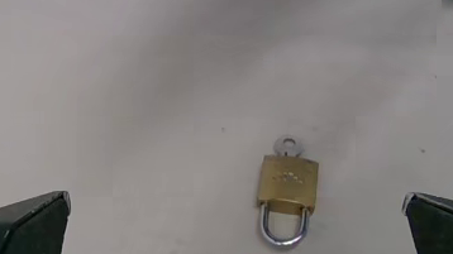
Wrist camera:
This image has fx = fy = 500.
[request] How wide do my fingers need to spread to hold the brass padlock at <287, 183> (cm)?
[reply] roughly 2.3 cm
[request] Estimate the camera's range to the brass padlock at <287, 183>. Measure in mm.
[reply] roughly 198 mm
